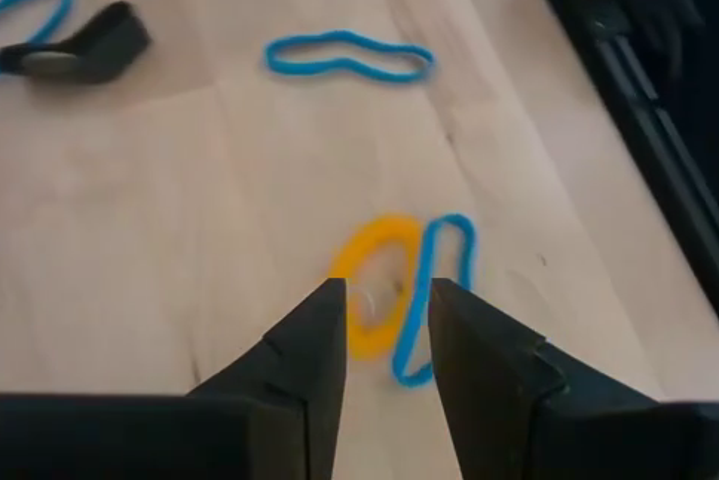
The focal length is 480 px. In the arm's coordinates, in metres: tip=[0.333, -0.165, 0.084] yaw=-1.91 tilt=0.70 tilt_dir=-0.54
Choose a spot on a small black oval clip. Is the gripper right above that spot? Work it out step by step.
Small black oval clip: pixel (88, 58)
Where the gripper would land: (332, 338)
Error right in the image ≈ -0.102 m
Error up in the image ≈ 0.105 m
Image right, in the arm's axes = (cos(yaw), sin(yaw)) = (cos(-1.91), sin(-1.91)) = (-0.333, -0.943)
Image up, in the arm's axes = (-sin(yaw), cos(yaw)) = (0.943, -0.333)
Move = error right × image right + error up × image up = -0.102 × (-0.333, -0.943) + 0.105 × (0.943, -0.333) = (0.133, 0.061) m
Target = tip + move = (0.333, -0.165) + (0.133, 0.061) = (0.466, -0.104) m
Length of the move = √(0.133² + 0.061²) = 0.146 m
Lined up (within 0.02 m)? 0.146 ≥ 0.02, so no
